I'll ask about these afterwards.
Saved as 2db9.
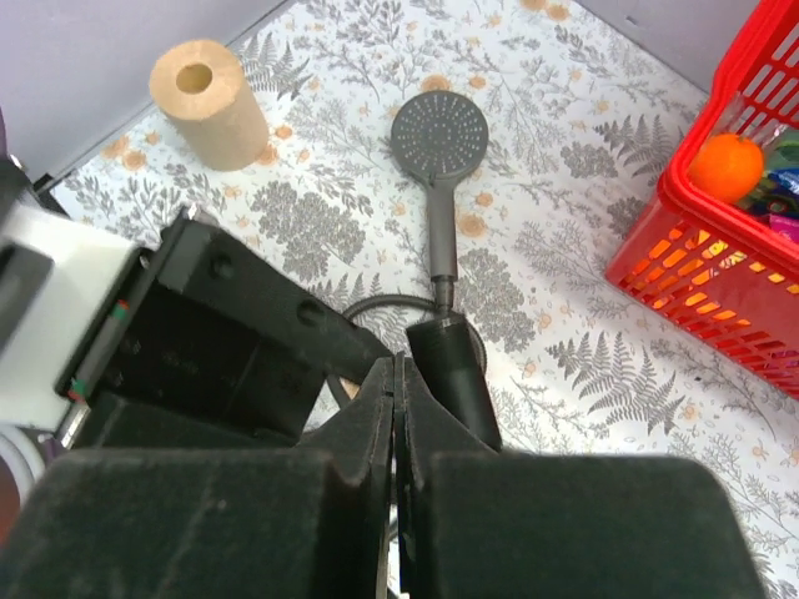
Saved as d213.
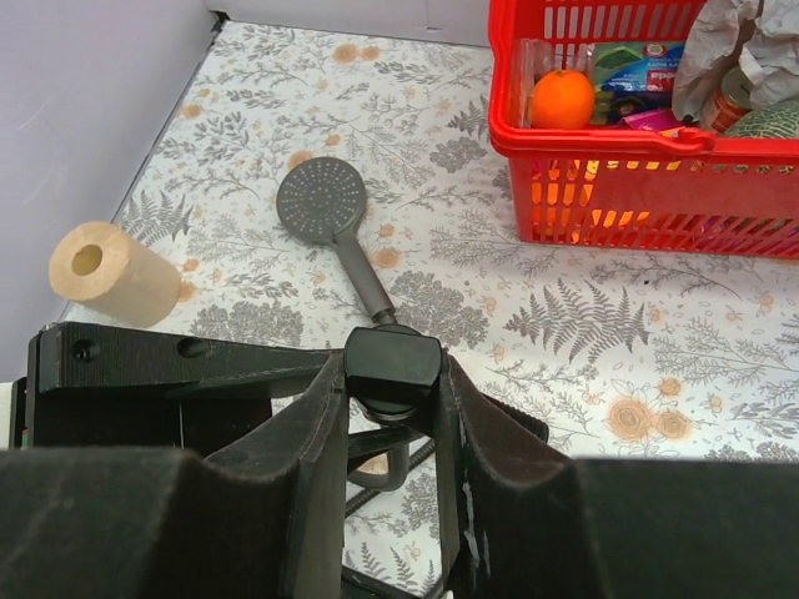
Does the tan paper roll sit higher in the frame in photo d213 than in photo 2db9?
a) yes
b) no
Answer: b
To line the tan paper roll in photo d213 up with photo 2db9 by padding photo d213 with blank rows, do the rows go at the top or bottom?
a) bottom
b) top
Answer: a
